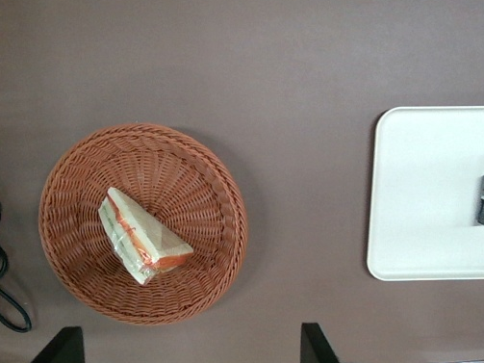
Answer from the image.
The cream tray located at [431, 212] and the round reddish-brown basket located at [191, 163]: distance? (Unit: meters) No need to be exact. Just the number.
0.37
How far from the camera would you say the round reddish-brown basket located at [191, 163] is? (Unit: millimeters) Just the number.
533
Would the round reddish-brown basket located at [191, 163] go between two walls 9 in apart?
no
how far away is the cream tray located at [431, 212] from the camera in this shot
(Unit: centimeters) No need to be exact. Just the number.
56
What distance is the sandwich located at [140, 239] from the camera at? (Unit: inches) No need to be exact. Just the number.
19
